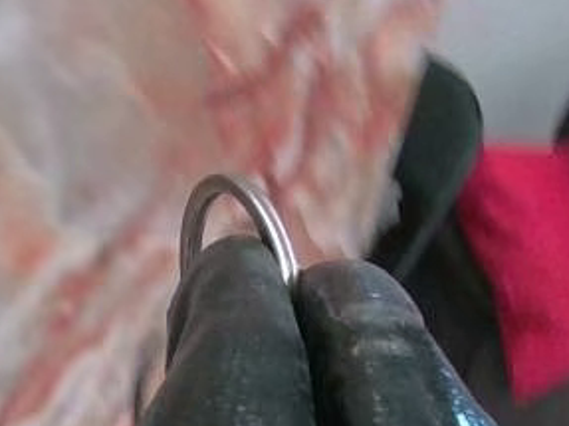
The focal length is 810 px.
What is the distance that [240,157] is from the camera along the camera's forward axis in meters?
0.405

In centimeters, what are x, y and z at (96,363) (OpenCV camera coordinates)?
(-9.0, 7.2, 36.8)

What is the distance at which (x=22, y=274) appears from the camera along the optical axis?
29.8 centimetres

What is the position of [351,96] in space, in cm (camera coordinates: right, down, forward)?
(3.9, -7.1, 49.6)

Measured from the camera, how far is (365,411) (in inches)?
2.48

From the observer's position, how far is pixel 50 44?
264mm

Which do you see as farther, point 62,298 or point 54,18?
point 62,298

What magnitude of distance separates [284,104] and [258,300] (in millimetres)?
351

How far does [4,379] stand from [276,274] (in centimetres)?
26.0

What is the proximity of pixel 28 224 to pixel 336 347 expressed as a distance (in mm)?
242

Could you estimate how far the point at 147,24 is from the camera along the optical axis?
0.993 ft

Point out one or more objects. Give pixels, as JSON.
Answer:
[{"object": "metal key ring", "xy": [242, 201]}]

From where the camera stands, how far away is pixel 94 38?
28.1 centimetres

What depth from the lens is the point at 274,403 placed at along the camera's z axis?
6.2 centimetres

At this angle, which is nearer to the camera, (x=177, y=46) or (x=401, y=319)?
(x=401, y=319)

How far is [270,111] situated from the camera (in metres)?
0.413

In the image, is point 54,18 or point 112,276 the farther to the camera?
point 112,276

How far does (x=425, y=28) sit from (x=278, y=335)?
0.513 metres
